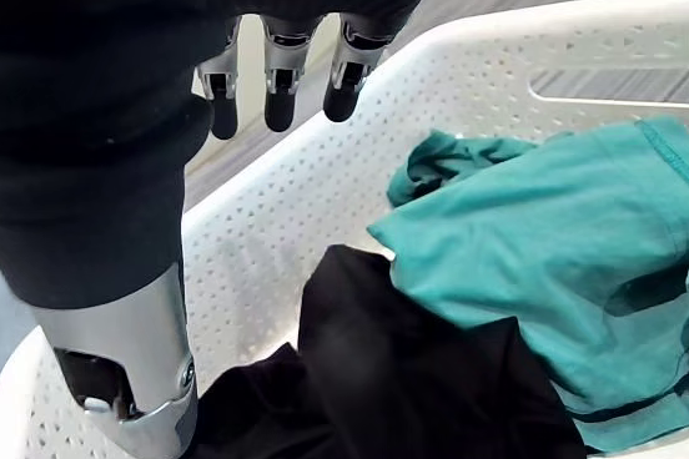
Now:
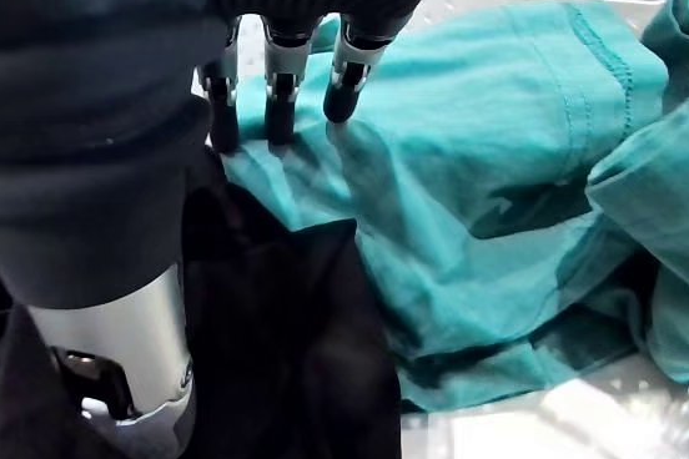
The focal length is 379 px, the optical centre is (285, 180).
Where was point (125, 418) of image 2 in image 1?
on the gripper
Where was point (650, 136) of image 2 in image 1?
out of view
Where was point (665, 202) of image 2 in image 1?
out of view
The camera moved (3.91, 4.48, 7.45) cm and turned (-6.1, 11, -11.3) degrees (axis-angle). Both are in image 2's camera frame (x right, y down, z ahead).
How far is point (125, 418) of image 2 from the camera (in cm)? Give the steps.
In image 1: it moves with the camera, so can't triangulate
Estimated depth ≈ 7.4 cm
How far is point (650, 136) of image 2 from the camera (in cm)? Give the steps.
In image 1: out of view, so can't triangulate
Estimated depth ≈ 11.1 cm
